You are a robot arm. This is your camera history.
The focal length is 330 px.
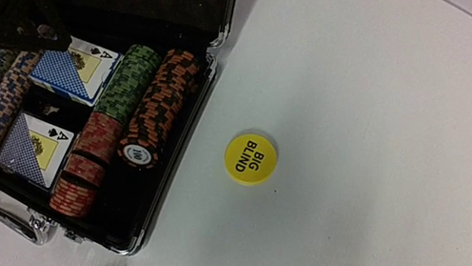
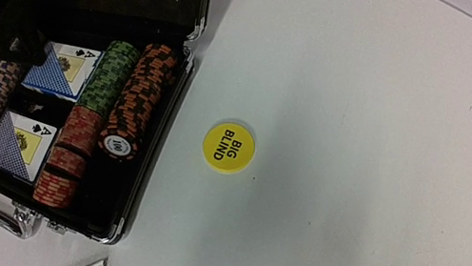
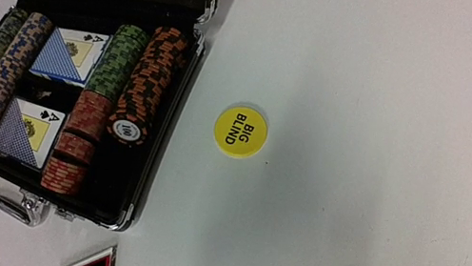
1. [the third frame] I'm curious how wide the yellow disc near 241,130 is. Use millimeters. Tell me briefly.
The width across the yellow disc near 241,130 works out to 51 millimetres.
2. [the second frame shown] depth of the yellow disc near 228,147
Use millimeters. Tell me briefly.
The depth of the yellow disc near 228,147 is 315 millimetres.
